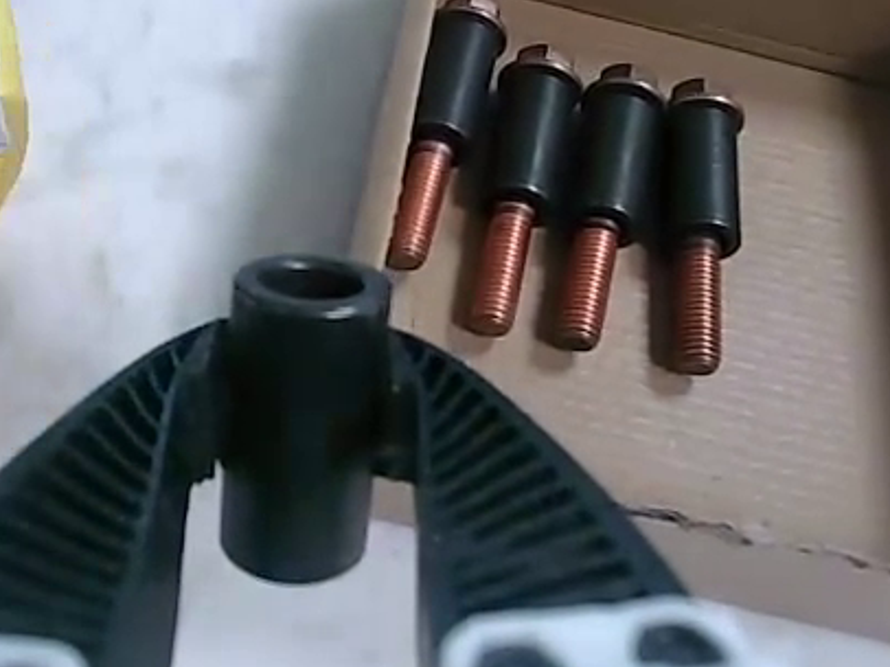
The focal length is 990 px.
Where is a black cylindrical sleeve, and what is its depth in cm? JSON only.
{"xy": [307, 444], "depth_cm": 12.0}
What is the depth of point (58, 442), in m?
0.104
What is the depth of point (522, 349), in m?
0.217
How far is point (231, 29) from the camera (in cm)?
25.3
